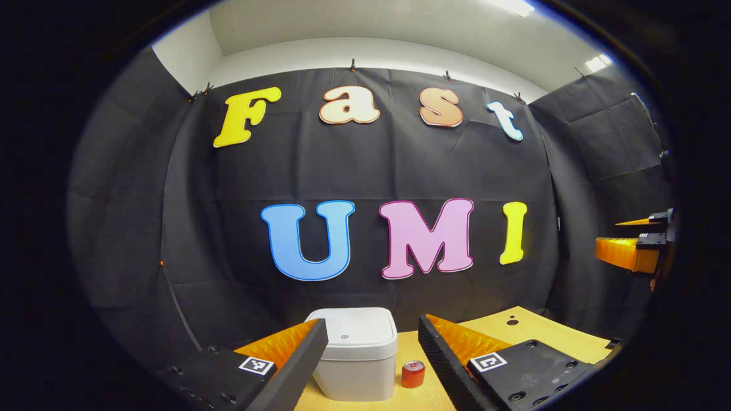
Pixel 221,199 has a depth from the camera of 677 mm.
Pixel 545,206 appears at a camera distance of 707 mm.
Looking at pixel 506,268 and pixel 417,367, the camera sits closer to pixel 417,367.
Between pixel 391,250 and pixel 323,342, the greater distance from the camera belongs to pixel 391,250.
